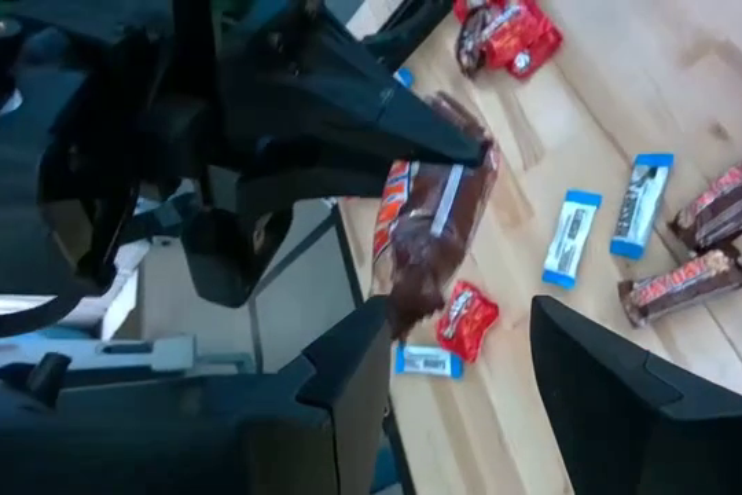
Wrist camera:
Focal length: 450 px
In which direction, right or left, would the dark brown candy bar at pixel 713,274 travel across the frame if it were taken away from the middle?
right
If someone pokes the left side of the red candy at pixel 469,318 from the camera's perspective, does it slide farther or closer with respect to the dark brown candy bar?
closer
